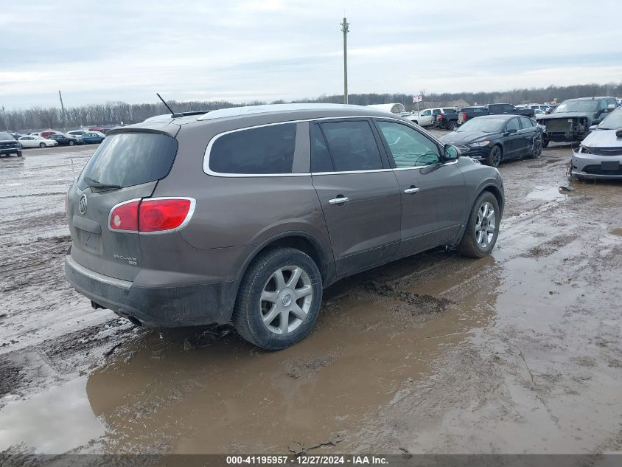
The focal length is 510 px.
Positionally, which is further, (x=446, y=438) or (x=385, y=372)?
(x=385, y=372)

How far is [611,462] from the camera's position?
8.71 feet

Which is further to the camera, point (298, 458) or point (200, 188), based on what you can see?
point (200, 188)

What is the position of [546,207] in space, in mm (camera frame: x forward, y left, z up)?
(9003, -4185, 458)

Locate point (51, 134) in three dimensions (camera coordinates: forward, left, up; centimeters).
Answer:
(5055, 2586, 986)

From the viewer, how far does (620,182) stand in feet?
37.0

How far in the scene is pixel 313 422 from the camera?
121 inches

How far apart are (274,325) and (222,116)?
5.57 ft

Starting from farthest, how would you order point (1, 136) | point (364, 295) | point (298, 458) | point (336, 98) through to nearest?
point (336, 98)
point (1, 136)
point (364, 295)
point (298, 458)

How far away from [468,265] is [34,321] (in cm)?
456

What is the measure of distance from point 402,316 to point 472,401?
1.38 m

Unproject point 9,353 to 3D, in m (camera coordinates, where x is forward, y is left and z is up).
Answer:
(4.07, 2.42, -0.97)

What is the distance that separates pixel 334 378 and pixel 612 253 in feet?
14.6

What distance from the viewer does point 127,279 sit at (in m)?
3.43

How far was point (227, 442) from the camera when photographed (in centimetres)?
292

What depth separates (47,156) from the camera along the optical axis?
30443 millimetres

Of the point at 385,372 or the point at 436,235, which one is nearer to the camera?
the point at 385,372

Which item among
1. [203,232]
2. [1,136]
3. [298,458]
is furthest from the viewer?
[1,136]

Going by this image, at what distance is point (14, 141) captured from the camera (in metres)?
30.1

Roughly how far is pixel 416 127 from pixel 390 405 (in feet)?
10.3

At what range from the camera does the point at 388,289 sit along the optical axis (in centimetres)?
517

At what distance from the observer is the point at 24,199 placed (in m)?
12.1

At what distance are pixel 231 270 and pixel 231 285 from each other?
4.3 inches
